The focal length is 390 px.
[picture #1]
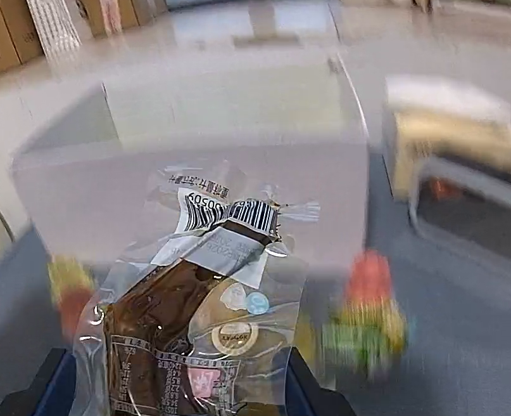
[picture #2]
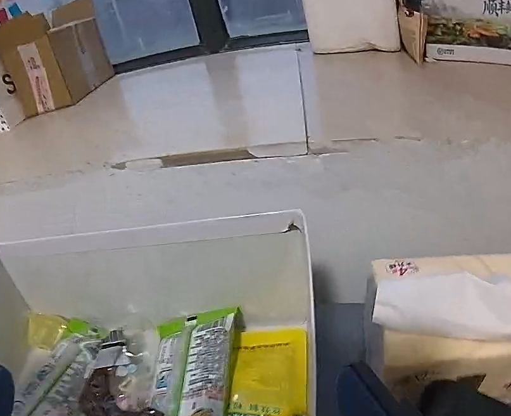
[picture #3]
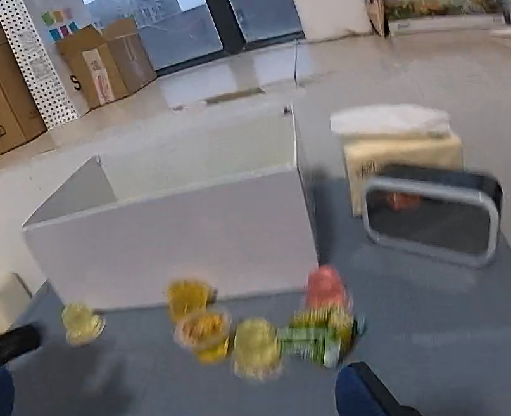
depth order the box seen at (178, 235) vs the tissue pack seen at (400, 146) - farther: the tissue pack
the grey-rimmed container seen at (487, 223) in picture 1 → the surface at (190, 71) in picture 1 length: 346 mm
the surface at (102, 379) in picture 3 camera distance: 298 mm
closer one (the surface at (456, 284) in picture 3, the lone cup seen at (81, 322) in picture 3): the surface at (456, 284) in picture 3
